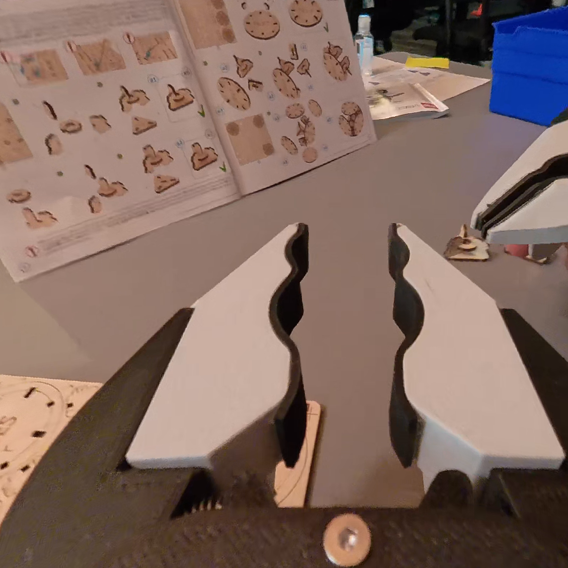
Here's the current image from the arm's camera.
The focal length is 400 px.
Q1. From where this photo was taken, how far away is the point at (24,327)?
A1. The camera is 28.3 centimetres from the point at (24,327).

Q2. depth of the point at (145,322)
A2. The point at (145,322) sits about 27.0 centimetres away.

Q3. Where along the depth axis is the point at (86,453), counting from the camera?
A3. The depth is 7.2 centimetres.

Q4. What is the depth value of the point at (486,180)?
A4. I'd say 34.9 centimetres.

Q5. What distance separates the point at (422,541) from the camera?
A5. About 4.9 centimetres from the camera.

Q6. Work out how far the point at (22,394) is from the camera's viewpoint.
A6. Close to 23.8 centimetres.

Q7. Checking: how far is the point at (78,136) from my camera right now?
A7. 31.9 centimetres or so.

